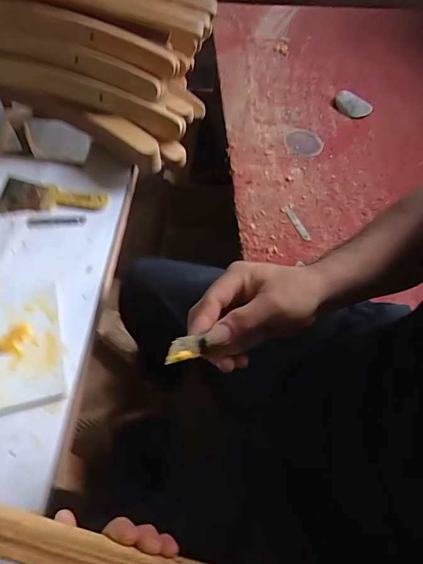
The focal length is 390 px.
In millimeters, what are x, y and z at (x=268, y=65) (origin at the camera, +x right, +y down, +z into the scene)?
(167, -635, 1147)

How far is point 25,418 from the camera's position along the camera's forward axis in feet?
1.718

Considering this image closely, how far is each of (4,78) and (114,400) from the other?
74.2 centimetres

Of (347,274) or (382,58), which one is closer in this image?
(347,274)

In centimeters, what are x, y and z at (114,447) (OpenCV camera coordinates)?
(-19.4, 33.0, 78.3)

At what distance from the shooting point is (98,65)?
710 mm

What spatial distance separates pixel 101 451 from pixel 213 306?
23.03 inches

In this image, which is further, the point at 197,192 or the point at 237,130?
the point at 197,192

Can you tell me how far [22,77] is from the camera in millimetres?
706

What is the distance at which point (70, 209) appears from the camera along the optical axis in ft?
2.311

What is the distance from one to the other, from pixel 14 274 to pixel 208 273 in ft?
1.025

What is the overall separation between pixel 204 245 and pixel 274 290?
907 millimetres

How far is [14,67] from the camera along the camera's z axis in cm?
70.0

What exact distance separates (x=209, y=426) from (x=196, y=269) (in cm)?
38.3

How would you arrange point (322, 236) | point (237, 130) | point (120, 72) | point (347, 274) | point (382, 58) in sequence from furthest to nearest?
point (382, 58) > point (237, 130) > point (322, 236) > point (120, 72) > point (347, 274)

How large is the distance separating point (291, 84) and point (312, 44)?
0.865 ft

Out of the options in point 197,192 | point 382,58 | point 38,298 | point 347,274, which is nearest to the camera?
point 347,274

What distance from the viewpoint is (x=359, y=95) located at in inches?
41.97

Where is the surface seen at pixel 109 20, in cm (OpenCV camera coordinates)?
(-18.2, -46.7, 69.9)

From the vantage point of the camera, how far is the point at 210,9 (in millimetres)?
779

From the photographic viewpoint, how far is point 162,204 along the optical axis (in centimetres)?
109.8

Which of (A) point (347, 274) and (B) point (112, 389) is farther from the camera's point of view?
(B) point (112, 389)

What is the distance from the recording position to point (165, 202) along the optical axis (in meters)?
1.090
